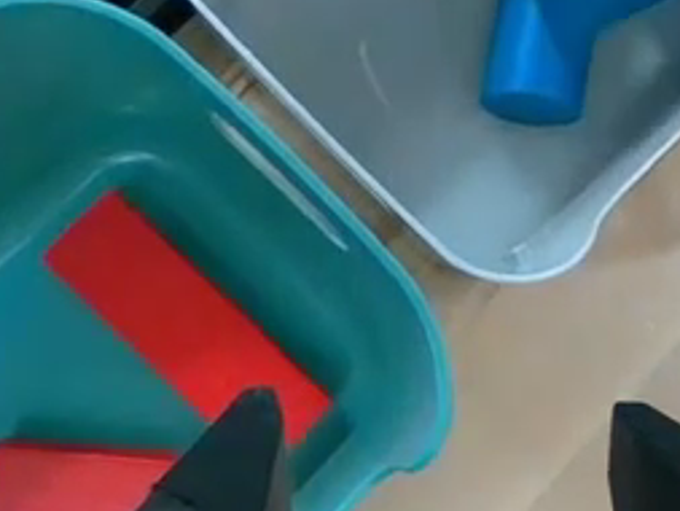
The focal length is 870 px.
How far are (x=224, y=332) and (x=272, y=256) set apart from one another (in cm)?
2.8

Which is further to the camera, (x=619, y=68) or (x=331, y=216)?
(x=619, y=68)

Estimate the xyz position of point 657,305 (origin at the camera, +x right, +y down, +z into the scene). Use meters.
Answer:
(0.101, 0.016, 0.268)

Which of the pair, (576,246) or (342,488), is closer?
(576,246)

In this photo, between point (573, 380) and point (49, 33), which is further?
point (573, 380)

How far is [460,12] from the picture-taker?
277 mm

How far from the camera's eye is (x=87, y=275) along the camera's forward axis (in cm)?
26.2

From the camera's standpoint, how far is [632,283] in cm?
26.9

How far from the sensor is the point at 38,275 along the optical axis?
27.2 cm

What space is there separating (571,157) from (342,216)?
107 millimetres

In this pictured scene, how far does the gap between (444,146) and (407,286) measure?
0.092 metres

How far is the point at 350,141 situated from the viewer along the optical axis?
0.902 ft

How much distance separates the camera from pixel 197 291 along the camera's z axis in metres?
0.260

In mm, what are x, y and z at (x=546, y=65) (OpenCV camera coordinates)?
(61, -55, 251)

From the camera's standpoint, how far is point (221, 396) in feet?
0.843

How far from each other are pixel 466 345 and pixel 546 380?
1.09 inches

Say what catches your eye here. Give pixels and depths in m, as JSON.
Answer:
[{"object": "white bin", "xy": [385, 49], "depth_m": 0.277}]

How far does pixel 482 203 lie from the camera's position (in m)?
0.271
